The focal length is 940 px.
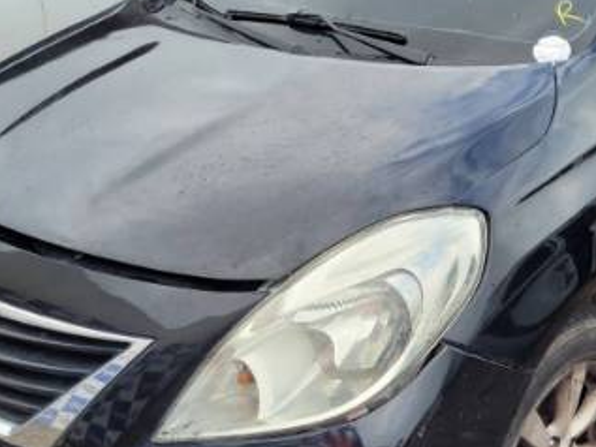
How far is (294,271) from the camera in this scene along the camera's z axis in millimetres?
1601

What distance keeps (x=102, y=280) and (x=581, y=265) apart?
903 millimetres

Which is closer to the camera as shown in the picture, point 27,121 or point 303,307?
point 303,307

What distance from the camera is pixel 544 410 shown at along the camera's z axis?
75.1 inches

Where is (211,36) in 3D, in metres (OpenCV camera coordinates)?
(-0.22, -0.49, 2.47)

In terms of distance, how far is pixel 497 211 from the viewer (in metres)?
1.71

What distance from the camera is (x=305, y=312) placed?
157cm

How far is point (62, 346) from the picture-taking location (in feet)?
5.39

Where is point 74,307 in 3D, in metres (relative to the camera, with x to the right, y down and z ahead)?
(-0.38, 0.14, 1.65)

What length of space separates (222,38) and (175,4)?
0.40 m

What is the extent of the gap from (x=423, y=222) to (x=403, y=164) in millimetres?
156

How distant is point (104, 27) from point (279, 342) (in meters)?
1.45

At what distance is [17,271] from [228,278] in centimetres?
41

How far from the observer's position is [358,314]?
5.18 ft

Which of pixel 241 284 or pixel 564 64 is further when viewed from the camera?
pixel 564 64

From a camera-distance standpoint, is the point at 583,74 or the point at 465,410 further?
the point at 583,74

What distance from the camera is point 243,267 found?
162cm

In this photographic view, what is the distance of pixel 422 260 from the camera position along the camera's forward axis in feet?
5.33

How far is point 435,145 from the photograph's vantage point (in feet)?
5.97

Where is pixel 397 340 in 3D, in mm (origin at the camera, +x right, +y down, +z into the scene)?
(168, 198, 1568)

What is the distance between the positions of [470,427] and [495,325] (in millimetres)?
181
